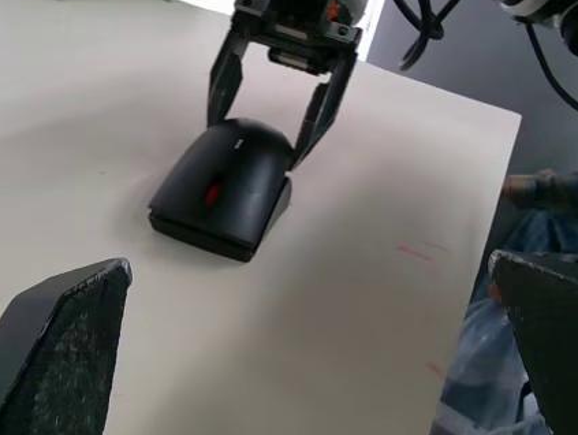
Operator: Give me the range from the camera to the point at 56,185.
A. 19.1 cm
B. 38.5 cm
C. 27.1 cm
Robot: C
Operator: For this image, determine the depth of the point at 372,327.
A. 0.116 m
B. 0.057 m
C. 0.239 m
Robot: C
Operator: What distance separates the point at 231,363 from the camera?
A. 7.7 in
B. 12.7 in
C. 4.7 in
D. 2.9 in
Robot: A
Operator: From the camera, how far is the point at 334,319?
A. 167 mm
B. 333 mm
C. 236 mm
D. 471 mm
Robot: C
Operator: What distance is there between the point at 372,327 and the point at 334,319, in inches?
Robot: 0.7 in
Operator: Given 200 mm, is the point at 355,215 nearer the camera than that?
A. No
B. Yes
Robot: A
